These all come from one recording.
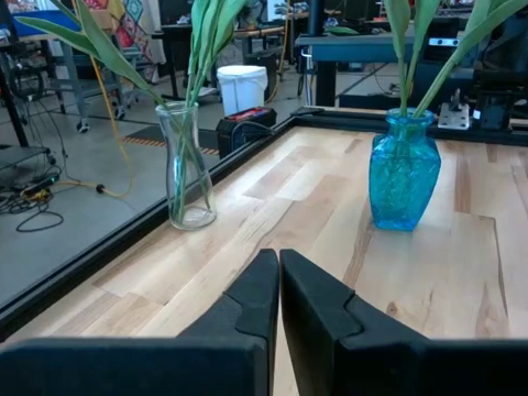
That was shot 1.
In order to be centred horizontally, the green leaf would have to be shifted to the right.
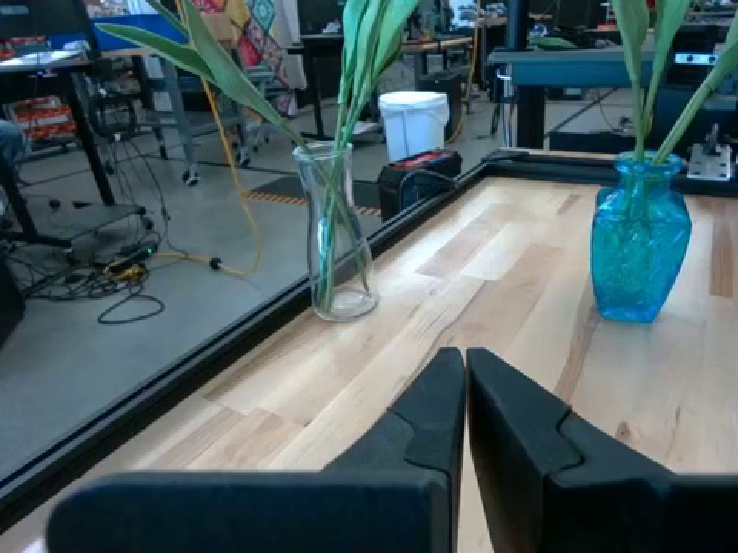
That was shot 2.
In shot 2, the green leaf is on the left.
